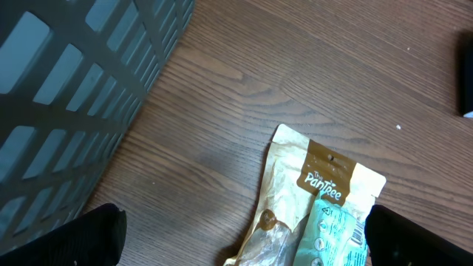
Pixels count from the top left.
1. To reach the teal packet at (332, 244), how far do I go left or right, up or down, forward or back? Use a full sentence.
To touch the teal packet at (332, 244), the robot must shift its gripper 10.0 cm to the right, 14.3 cm down and 10.3 cm forward.
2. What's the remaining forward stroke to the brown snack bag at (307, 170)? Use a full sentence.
The forward offset of the brown snack bag at (307, 170) from the gripper's fingertips along the gripper's axis is 16.3 cm.
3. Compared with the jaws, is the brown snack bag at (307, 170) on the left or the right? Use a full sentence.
In the photo, the brown snack bag at (307, 170) is found to the right of the gripper.
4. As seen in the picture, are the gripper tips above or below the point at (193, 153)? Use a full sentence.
In the picture, the gripper tips are below the point at (193, 153).
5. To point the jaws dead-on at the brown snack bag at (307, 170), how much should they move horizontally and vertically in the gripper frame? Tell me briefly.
Shift 8.2 cm to the right and 9.0 cm down.
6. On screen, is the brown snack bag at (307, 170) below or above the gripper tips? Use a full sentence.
The brown snack bag at (307, 170) appears above the gripper tips in the camera image.
